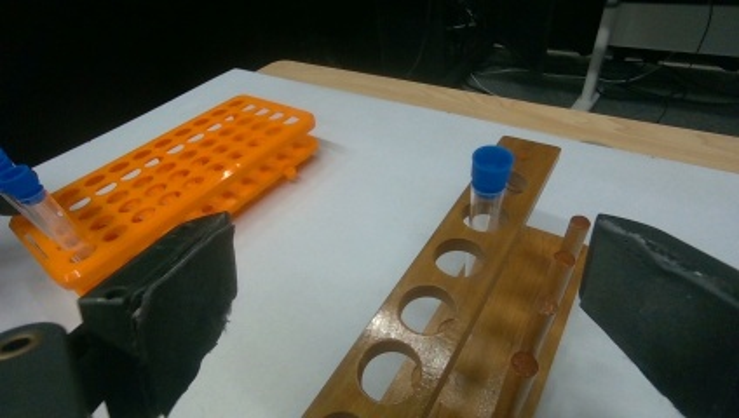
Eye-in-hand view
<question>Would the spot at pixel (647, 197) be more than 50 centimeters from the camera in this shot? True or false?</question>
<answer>False.</answer>
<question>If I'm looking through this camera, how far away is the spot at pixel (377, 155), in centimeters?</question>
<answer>39.0</answer>
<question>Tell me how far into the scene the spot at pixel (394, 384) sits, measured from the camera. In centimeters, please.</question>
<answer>20.2</answer>
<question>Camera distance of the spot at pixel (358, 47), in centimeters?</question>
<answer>163.8</answer>
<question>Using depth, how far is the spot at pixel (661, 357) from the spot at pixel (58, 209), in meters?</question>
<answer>0.302</answer>
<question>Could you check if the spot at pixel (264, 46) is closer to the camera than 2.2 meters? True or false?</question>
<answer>True.</answer>
